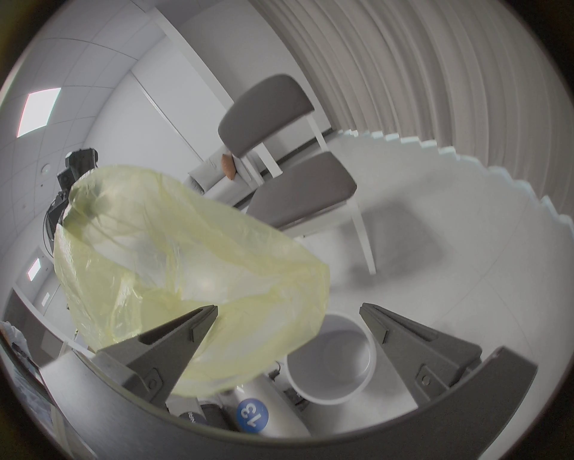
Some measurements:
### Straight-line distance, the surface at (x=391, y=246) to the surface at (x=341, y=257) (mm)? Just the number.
244

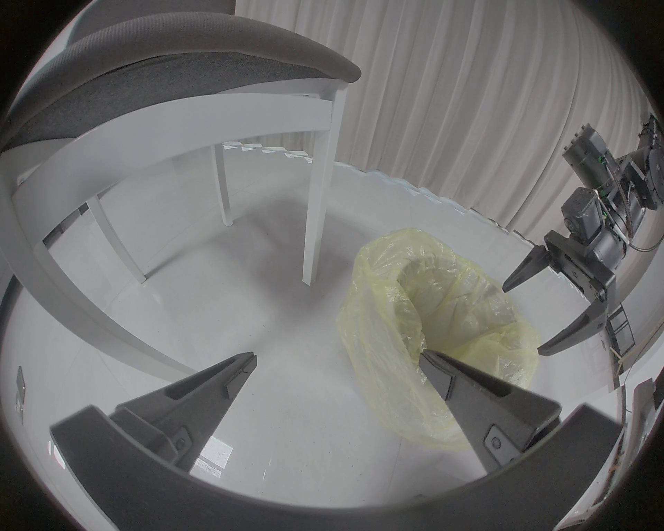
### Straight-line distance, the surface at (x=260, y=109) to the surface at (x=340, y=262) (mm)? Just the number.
451

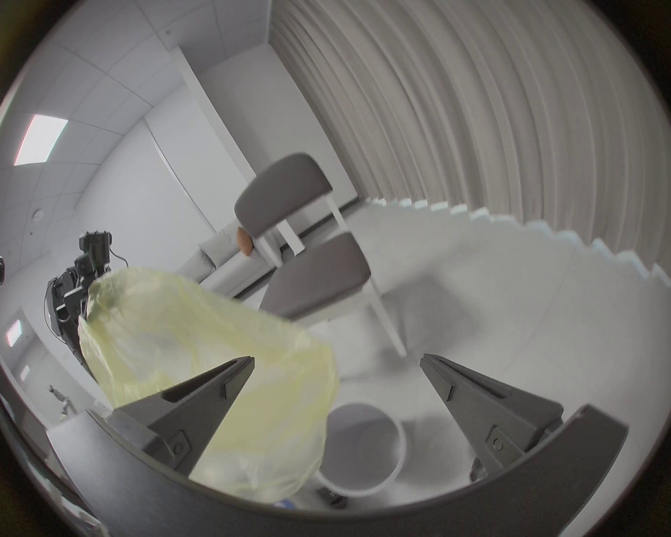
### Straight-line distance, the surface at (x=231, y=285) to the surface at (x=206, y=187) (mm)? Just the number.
1427

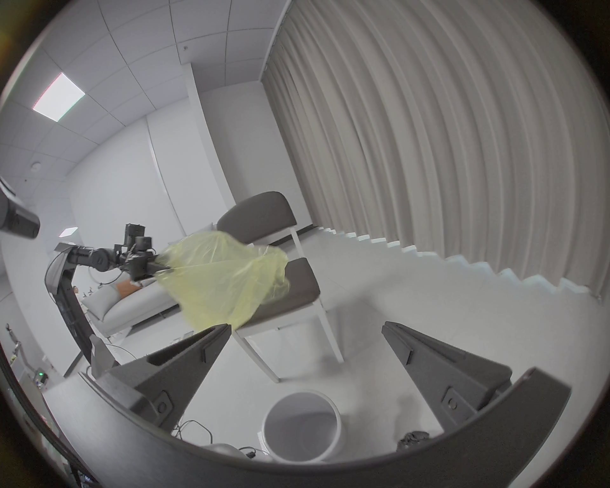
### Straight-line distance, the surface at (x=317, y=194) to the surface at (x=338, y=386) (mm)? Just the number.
2244

